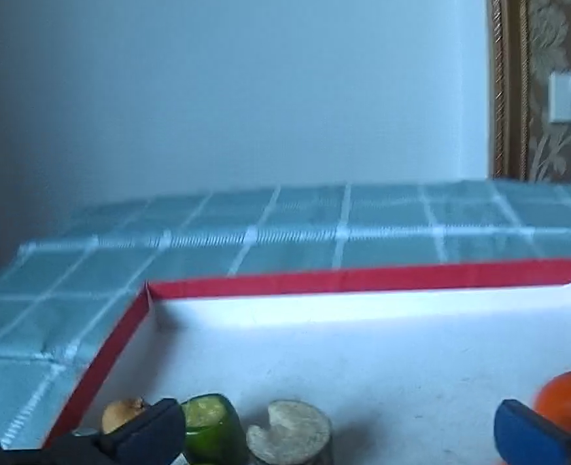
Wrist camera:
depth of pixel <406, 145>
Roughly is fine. Approximately 33 inches.
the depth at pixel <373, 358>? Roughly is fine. Approximately 11 inches.
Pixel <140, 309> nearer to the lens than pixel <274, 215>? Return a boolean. True
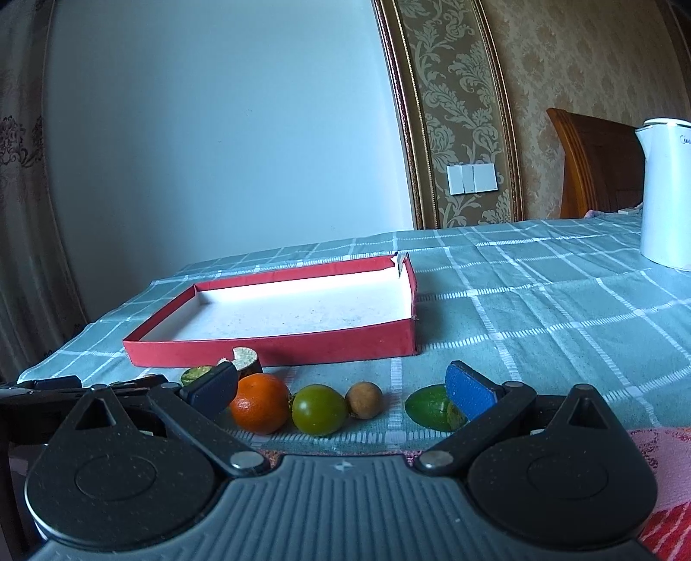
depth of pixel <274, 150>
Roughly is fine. Approximately 35 inches.
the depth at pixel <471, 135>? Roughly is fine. Approximately 34 inches.
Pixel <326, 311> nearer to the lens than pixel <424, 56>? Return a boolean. True
